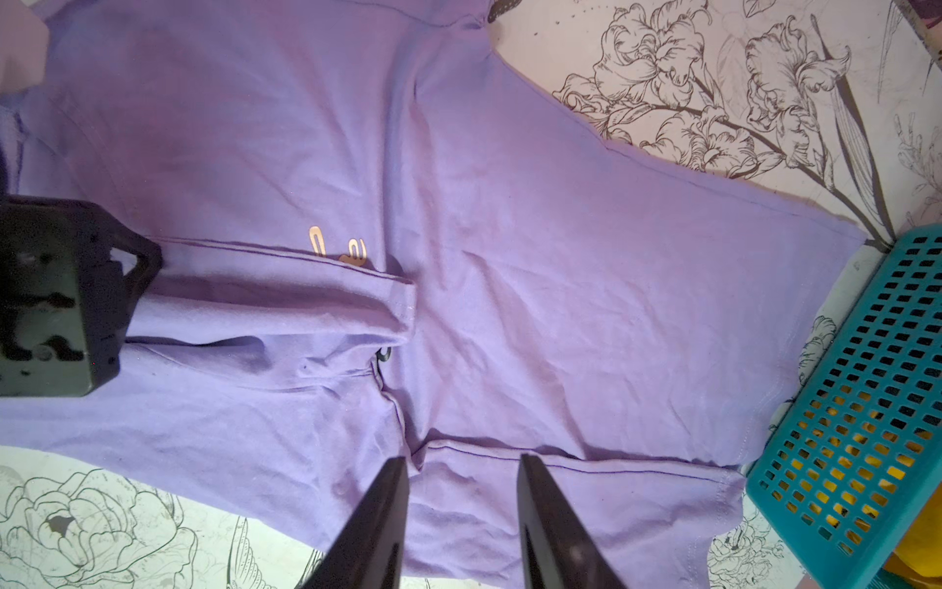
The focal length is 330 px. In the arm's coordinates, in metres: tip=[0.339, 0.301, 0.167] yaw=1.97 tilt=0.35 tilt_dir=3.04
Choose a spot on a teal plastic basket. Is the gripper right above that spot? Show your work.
Teal plastic basket: at (845, 477)
Going straight down, the gripper lands at: (430, 327)
Gap right in the picture ≈ 0.323 m
Gap up in the picture ≈ -0.110 m
Picture right, in the arm's axes = (cos(yaw), sin(yaw)) = (cos(1.97), sin(1.97)) = (-0.389, 0.921)
Picture up, in the arm's axes = (-sin(yaw), cos(yaw)) = (-0.921, -0.389)
Move = gap right × picture right + gap up × picture up = 0.323 × (-0.389, 0.921) + (-0.110) × (-0.921, -0.389) = (-0.024, 0.340) m
New position = tip + move = (0.339, 0.301) + (-0.024, 0.340) = (0.315, 0.641) m
Distance to move = √((-0.024)² + 0.340²) = 0.341 m
Lined up (within 0.02 m)? 0.341 ≥ 0.02, so no
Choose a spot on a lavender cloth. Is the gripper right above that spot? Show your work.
Lavender cloth: at (593, 320)
Going straight down, the gripper lands at: (430, 327)
Gap right in the picture ≈ 0.133 m
Gap up in the picture ≈ 0.000 m
Picture right, in the arm's axes = (cos(yaw), sin(yaw)) = (cos(1.97), sin(1.97)) = (-0.389, 0.921)
Picture up, in the arm's axes = (-sin(yaw), cos(yaw)) = (-0.921, -0.389)
Move = gap right × picture right + gap up × picture up = 0.133 × (-0.389, 0.921) + 0.000 × (-0.921, -0.389) = (-0.052, 0.122) m
New position = tip + move = (0.339, 0.301) + (-0.052, 0.122) = (0.287, 0.423) m
Distance to move = √((-0.052)² + 0.122²) = 0.133 m
Lined up (within 0.02 m)? 0.133 ≥ 0.02, so no
